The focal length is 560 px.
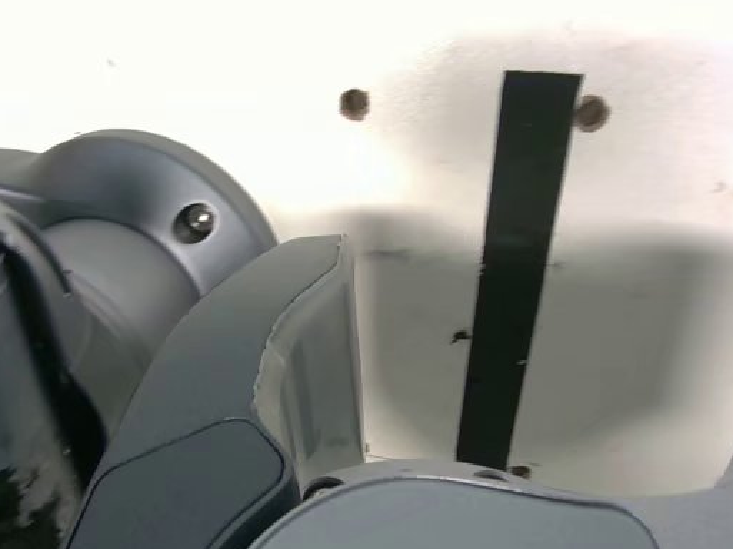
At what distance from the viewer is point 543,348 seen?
0.188 meters

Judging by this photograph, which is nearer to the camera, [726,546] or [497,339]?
[726,546]

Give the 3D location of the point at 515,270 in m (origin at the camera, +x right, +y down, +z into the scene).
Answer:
(0.047, -0.001, 0.177)

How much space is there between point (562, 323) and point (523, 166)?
0.178 feet

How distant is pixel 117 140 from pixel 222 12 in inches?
1.98

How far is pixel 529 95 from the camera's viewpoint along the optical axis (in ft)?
0.500

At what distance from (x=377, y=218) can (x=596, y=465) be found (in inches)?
4.87

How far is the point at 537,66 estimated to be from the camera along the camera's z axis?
149mm

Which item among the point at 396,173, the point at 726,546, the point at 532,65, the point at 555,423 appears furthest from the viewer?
the point at 555,423

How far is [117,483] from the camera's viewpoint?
0.067 m

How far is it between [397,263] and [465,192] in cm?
3.2

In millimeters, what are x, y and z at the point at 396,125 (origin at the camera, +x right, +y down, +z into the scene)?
(9, -43, 163)

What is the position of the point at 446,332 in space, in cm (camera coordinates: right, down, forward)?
(2.7, 2.0, 19.2)

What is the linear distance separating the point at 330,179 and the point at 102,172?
0.070 metres

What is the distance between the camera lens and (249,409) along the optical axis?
7.5 centimetres

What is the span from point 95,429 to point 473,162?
123 mm

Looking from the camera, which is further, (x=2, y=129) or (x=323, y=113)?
(x=2, y=129)

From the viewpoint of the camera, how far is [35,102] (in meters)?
0.182

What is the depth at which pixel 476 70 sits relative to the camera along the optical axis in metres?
0.152

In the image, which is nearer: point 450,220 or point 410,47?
point 410,47

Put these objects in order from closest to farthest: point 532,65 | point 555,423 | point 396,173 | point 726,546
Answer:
point 726,546 < point 532,65 < point 396,173 < point 555,423

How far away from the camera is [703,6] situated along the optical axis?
0.447 ft

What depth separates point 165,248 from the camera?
0.561 feet
